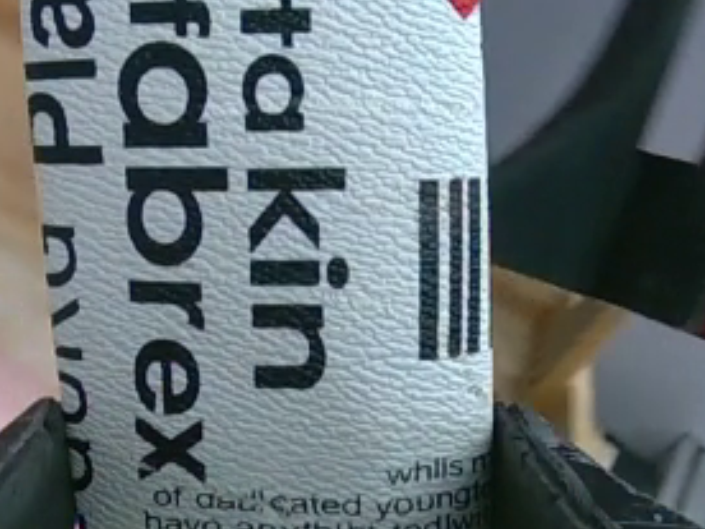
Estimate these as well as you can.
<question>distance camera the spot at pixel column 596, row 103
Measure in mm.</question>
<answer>303 mm</answer>
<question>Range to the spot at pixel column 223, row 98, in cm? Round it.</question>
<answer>12 cm</answer>
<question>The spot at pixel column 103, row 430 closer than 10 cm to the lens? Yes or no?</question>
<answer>No</answer>
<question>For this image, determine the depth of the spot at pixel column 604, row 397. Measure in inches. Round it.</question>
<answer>33 in</answer>
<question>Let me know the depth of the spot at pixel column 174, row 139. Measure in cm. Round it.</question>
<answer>12 cm</answer>
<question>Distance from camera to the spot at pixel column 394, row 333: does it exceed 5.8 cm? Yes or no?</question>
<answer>Yes</answer>
